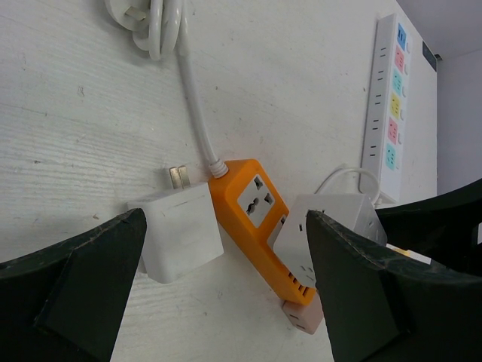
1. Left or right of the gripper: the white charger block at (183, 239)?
left
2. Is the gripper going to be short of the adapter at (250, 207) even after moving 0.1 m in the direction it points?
No
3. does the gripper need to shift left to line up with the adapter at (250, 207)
No
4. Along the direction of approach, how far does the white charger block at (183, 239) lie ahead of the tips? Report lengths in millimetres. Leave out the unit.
15
